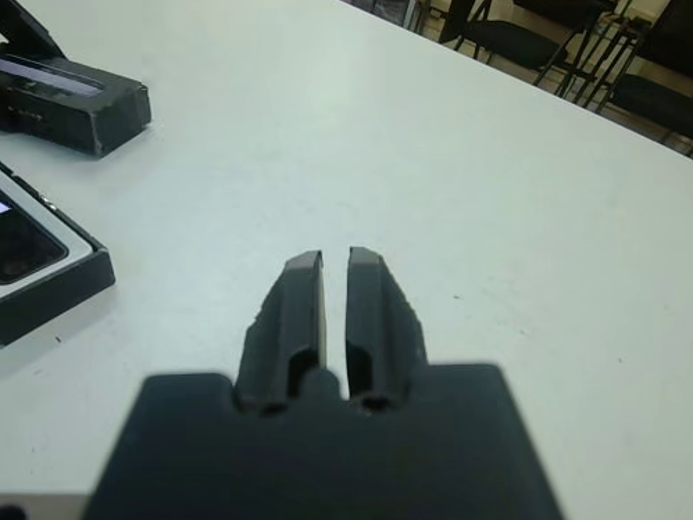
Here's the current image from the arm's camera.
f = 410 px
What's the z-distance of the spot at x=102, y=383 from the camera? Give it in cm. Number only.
15.0
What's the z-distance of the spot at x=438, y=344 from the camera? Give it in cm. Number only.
20.0
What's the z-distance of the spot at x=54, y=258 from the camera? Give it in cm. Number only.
16.1
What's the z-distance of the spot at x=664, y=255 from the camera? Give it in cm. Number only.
31.0
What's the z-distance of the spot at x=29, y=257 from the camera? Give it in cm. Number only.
15.9
